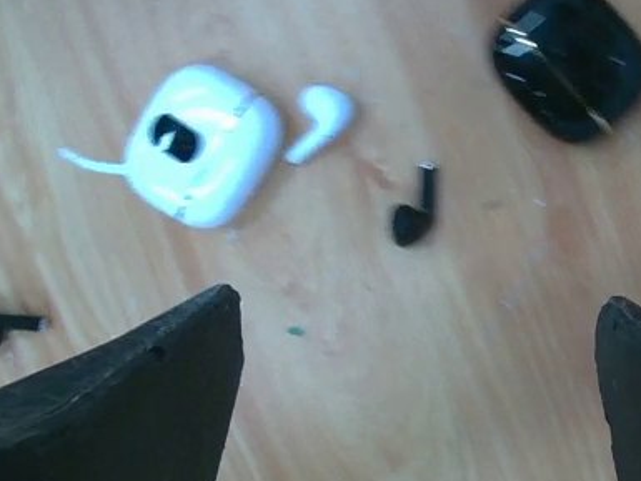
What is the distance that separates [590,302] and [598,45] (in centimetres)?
9.3

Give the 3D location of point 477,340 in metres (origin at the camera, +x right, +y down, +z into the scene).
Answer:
(0.059, 0.038, 0.264)

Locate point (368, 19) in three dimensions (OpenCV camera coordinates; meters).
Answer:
(0.018, -0.079, 0.255)

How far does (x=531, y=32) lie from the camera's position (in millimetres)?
224

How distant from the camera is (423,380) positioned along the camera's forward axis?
0.889ft

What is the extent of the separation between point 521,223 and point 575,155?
3.1 cm

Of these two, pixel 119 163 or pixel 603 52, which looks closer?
pixel 603 52

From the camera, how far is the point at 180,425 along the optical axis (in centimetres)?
12.1

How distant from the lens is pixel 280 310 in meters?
0.28

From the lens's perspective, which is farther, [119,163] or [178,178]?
[119,163]

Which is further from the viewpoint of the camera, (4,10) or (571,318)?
(4,10)

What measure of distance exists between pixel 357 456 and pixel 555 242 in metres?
0.11

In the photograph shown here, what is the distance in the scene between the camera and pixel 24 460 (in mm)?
80

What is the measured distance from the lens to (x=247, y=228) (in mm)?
276

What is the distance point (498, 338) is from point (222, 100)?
0.13 metres

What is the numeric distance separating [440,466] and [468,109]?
137mm

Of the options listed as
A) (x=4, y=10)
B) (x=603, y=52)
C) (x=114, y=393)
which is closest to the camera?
(x=114, y=393)

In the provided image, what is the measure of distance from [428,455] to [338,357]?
0.05 metres

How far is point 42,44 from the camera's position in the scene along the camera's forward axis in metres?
0.28

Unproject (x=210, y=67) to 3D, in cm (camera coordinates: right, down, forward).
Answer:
(-3.7, -6.0, 25.7)

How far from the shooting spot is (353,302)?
27.2cm

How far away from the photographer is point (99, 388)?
0.10 metres

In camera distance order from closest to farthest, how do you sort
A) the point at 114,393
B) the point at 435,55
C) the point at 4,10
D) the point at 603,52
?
the point at 114,393, the point at 603,52, the point at 435,55, the point at 4,10
